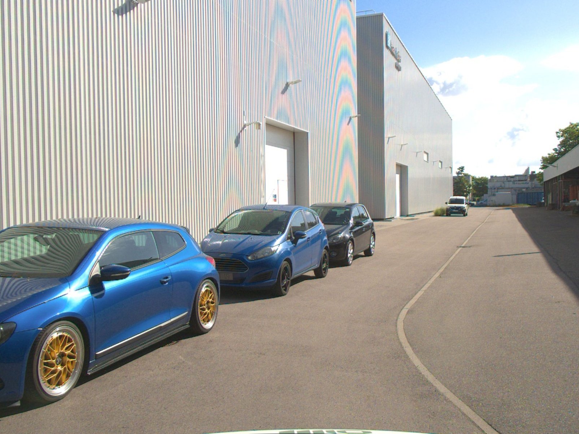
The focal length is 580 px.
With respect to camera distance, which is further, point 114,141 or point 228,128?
point 228,128

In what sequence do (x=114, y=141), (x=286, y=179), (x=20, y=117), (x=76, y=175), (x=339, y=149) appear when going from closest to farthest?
1. (x=20, y=117)
2. (x=76, y=175)
3. (x=114, y=141)
4. (x=286, y=179)
5. (x=339, y=149)

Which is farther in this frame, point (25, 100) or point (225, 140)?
point (225, 140)

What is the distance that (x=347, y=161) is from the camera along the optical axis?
32.6m

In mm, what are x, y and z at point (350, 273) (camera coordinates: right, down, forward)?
(1346, 1190, 12993)

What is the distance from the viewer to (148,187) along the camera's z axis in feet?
46.7

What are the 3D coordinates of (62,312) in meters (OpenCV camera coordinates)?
(-1.77, 0.71, 4.57)

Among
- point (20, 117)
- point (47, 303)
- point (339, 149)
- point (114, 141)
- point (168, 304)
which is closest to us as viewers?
point (47, 303)

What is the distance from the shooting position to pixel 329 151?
2906cm

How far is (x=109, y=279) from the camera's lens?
5.33 m

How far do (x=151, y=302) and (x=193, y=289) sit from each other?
2.44 feet

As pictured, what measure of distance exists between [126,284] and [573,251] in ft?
44.6

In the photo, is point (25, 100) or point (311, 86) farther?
point (311, 86)

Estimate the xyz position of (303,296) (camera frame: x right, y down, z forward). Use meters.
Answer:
(0.23, 1.28, 9.85)

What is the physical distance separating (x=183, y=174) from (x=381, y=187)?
2880 centimetres

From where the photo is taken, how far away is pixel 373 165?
43.1 metres

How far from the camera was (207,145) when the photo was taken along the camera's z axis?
17.2 meters

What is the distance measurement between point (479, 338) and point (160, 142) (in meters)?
10.3

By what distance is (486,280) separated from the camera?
37.0 ft

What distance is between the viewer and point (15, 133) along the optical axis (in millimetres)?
10397

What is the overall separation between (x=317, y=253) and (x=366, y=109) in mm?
33017

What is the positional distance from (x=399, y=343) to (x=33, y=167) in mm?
7604

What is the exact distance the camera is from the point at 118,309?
5347 millimetres
